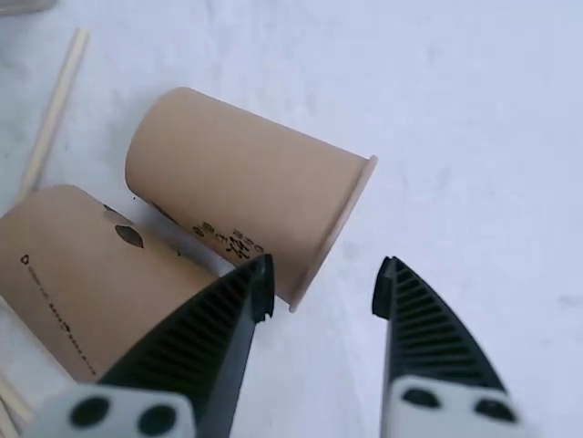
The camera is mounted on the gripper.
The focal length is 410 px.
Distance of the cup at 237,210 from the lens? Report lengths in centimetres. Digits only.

15.0

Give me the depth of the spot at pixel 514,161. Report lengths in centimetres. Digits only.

21.0

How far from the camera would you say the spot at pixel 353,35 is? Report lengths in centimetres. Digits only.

20.6

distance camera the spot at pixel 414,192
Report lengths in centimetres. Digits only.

21.0

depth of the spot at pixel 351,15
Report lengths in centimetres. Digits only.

20.6

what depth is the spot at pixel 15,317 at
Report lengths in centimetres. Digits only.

21.1

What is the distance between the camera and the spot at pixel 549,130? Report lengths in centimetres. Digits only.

20.9

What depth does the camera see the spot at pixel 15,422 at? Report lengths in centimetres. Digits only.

21.2

